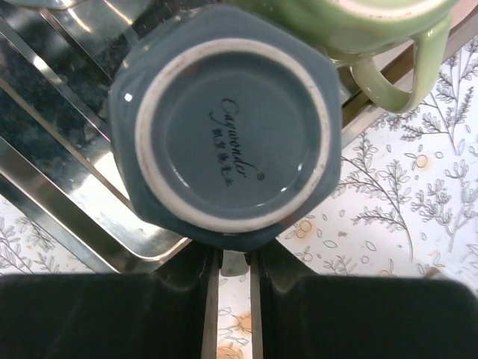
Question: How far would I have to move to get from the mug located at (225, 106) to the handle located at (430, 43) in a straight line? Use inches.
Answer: Looks like 3.6 in.

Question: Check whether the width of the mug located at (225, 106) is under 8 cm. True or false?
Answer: true

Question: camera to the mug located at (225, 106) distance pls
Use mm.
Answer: 69 mm or so.

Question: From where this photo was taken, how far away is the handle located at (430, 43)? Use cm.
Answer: That's 10.8 cm.

